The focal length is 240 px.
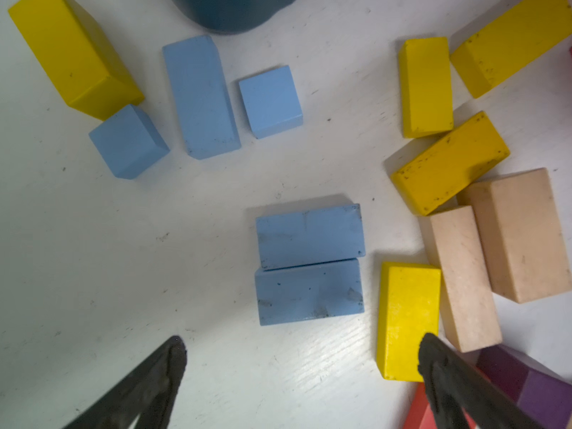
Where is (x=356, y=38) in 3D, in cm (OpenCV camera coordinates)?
(4.4, -10.2, 14.5)

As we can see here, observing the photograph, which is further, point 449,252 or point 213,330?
point 213,330

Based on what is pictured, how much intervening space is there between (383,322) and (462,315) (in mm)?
43

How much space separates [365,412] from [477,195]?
13.9 centimetres

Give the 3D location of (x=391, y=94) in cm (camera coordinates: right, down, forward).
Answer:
(6.6, -7.0, 14.3)

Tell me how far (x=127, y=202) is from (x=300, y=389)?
0.155 metres

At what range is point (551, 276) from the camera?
0.363 ft

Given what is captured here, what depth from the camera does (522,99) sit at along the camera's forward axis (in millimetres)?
136

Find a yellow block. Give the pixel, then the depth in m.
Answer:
(408, 315), 0.132 m

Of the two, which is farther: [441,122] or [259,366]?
[259,366]

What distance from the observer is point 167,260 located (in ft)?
0.518

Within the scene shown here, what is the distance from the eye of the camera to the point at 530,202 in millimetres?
111

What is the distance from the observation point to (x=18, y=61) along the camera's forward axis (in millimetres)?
165

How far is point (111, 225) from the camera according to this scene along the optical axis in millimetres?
161

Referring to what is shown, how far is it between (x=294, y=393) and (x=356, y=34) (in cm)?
21.3

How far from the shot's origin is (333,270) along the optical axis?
0.135 metres

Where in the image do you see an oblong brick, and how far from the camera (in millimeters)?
(200, 97), 139 millimeters

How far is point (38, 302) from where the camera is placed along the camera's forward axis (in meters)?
0.166
